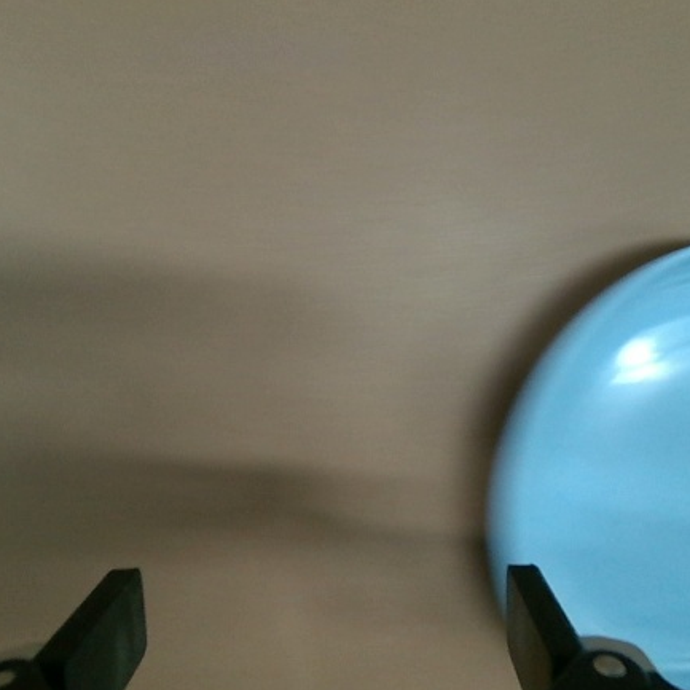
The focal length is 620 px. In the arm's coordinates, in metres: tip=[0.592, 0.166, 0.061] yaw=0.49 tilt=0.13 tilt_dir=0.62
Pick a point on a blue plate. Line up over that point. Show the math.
Blue plate: at (684, 478)
Going straight down, the gripper lands at: (313, 495)
Error right in the image ≈ 0.144 m
Error up in the image ≈ -0.001 m
Image right, in the arm's axes = (cos(yaw), sin(yaw)) = (cos(0.49), sin(0.49)) = (0.882, 0.471)
Image up, in the arm's axes = (-sin(yaw), cos(yaw)) = (-0.471, 0.882)
Move = error right × image right + error up × image up = 0.144 × (0.882, 0.471) + (-0.001) × (-0.471, 0.882) = (0.127, 0.067) m
New position = tip + move = (0.592, 0.166) + (0.127, 0.067) = (0.719, 0.233) m
Length of the move = √(0.127² + 0.067²) = 0.144 m
Lined up before moving (within 0.02 m)? 0.144 ≥ 0.02, so no
